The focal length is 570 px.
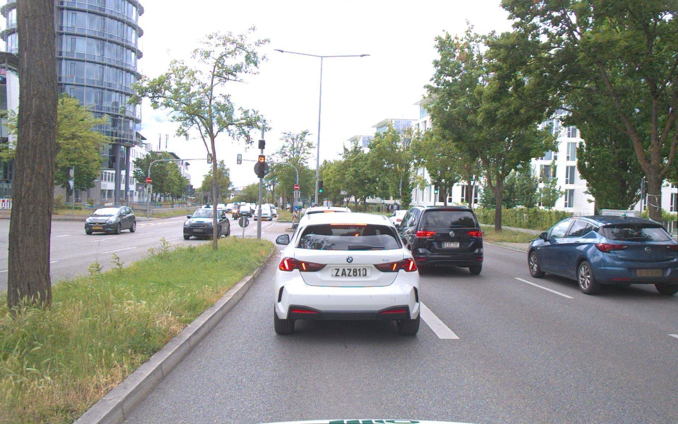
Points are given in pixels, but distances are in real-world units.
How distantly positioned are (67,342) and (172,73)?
1151cm

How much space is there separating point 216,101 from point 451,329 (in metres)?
10.2

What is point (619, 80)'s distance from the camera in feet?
55.6

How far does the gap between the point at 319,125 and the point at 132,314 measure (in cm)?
3313

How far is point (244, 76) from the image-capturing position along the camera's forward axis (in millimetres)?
16205

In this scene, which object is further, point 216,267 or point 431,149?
point 431,149

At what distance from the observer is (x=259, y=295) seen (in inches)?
401

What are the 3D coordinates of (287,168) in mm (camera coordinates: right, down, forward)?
(-6540, -4442, 65866)

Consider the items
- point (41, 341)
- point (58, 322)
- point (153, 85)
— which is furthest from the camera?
point (153, 85)

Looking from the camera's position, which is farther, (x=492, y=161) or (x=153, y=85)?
(x=492, y=161)

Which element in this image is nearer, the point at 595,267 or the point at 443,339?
the point at 443,339

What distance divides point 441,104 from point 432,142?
7649 mm

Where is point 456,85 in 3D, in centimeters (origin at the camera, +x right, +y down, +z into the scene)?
(626, -656, 3185)

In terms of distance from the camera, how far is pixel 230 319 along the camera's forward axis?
798 cm

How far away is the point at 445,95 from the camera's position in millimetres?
31765

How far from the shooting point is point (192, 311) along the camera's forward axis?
25.0 feet

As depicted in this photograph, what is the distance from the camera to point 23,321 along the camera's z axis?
18.6 feet

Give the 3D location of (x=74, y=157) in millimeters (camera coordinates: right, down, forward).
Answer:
(-25635, -4643, 54166)

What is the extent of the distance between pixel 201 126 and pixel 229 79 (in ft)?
5.02

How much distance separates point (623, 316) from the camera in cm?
847

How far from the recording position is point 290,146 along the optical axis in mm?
79479

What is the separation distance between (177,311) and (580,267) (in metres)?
8.00

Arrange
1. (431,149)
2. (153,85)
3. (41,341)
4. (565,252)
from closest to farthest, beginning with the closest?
(41,341), (565,252), (153,85), (431,149)
